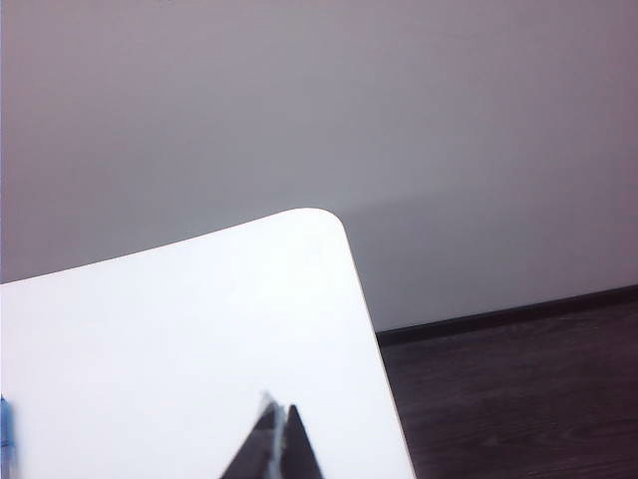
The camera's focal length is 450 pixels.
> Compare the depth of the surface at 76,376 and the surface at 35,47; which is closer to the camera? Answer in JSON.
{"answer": "surface at 76,376"}
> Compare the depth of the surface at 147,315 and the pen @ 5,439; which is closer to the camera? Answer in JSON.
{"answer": "pen @ 5,439"}
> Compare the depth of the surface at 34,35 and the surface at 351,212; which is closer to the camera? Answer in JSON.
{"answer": "surface at 34,35"}
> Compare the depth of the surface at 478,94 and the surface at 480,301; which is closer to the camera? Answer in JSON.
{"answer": "surface at 478,94"}
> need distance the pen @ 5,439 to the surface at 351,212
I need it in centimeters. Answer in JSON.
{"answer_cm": 67}
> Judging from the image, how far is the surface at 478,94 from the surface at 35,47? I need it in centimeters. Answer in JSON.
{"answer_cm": 69}
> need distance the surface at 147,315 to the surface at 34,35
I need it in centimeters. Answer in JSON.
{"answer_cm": 48}
